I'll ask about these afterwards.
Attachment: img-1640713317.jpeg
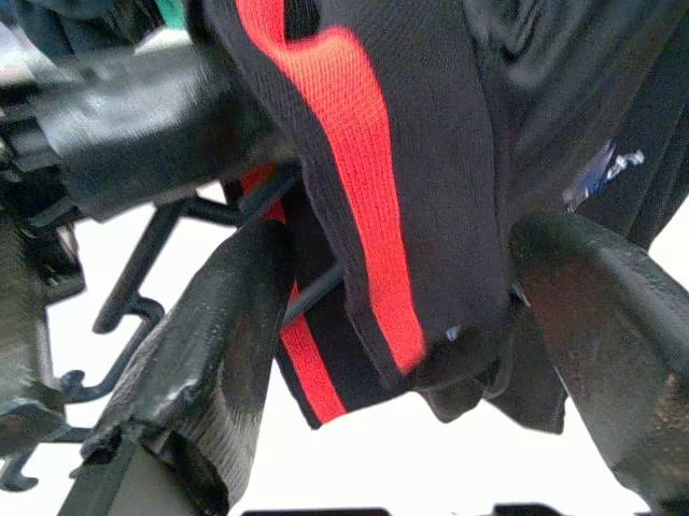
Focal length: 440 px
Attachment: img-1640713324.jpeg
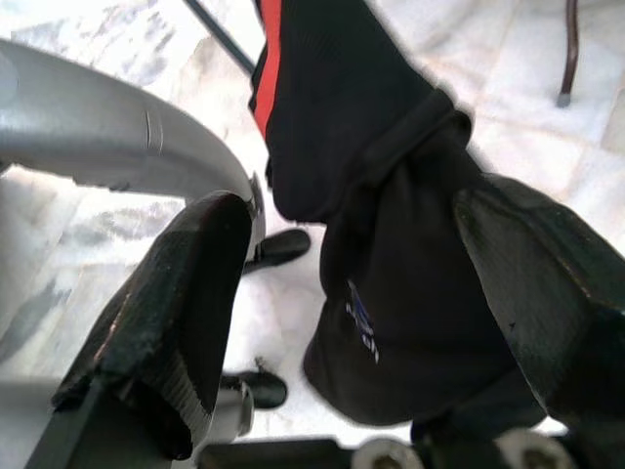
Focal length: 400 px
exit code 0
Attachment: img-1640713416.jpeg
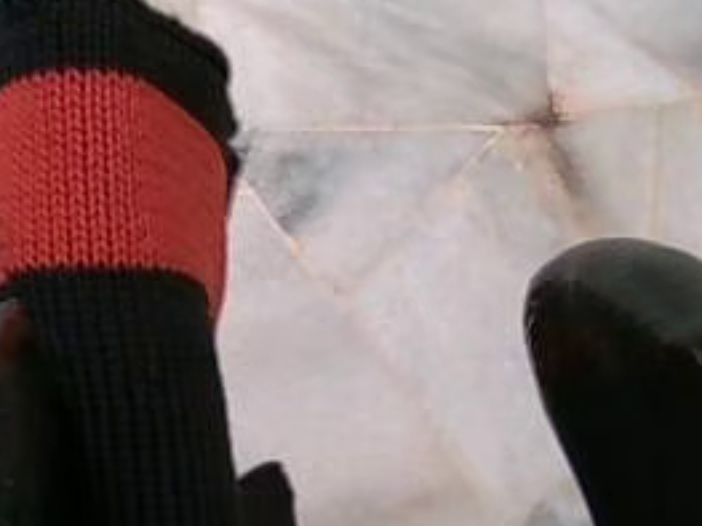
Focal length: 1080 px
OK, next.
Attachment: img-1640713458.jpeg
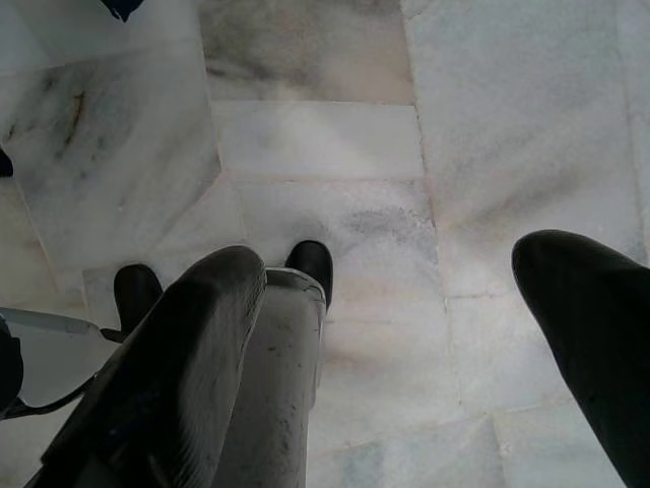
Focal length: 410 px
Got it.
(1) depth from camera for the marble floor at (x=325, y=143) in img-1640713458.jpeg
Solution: Approximately 23.9 inches
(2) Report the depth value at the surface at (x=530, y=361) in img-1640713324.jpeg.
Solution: Approximately 2.9 inches
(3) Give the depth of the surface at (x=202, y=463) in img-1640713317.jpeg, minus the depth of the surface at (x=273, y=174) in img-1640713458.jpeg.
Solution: -21.5 inches
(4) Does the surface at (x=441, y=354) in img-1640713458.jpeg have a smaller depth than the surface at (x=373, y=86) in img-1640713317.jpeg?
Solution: No
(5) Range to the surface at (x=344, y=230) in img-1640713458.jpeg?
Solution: Approximately 24.2 inches
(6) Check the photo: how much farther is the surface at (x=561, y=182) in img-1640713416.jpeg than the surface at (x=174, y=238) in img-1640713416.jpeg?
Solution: Approximately 34.0 inches
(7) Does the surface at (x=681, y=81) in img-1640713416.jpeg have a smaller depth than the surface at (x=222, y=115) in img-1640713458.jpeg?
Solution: No
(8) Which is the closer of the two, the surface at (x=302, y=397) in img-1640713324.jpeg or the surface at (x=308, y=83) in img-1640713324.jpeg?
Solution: The surface at (x=308, y=83) in img-1640713324.jpeg
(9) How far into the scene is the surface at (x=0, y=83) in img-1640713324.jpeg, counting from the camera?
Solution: Approximately 10.4 inches
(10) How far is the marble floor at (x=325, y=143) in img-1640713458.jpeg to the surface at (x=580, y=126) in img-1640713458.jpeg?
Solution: Approximately 15.4 inches
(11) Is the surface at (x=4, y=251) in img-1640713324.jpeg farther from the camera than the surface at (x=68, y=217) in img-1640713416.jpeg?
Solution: Yes
